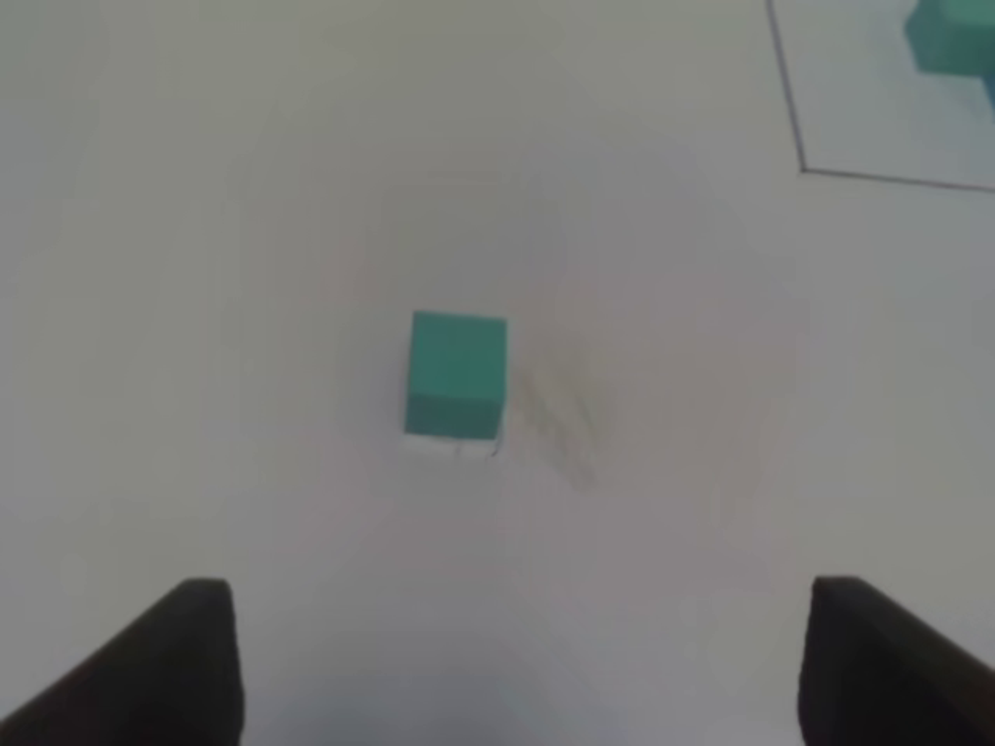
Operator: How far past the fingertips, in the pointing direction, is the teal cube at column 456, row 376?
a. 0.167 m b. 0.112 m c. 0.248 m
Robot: c.
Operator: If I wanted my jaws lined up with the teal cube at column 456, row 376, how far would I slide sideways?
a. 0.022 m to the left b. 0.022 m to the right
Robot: a.
